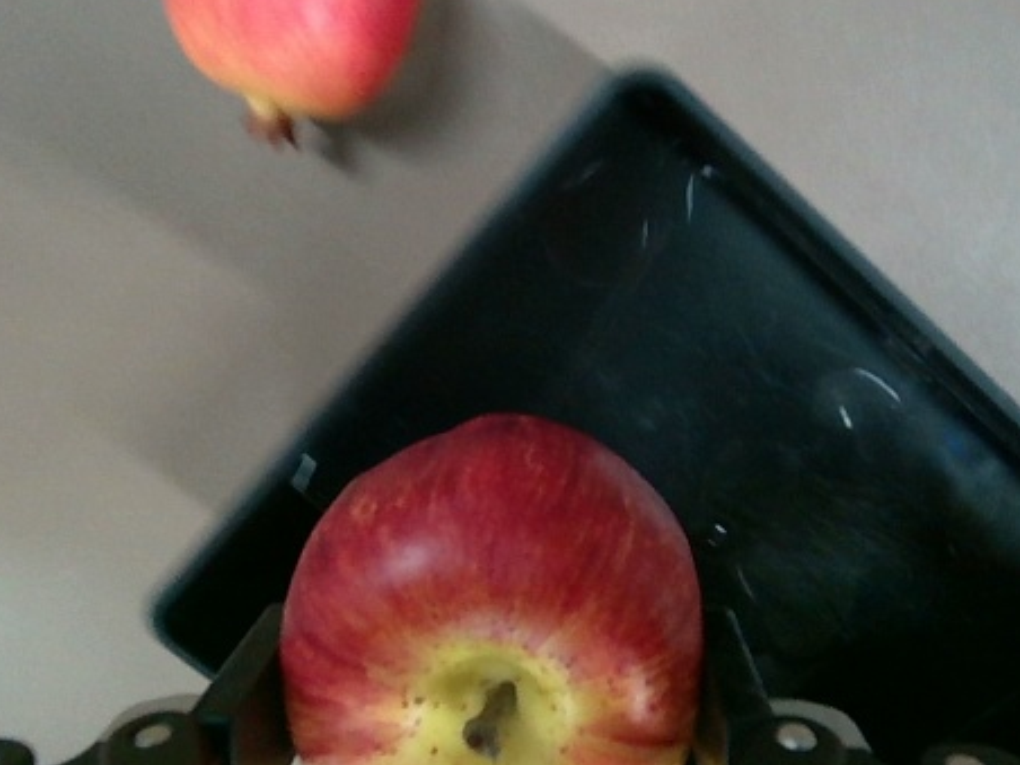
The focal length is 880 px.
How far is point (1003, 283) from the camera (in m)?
0.33
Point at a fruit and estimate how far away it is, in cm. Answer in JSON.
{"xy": [493, 626], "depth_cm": 12.5}
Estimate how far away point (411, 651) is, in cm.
12.6
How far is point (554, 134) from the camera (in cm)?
32.4
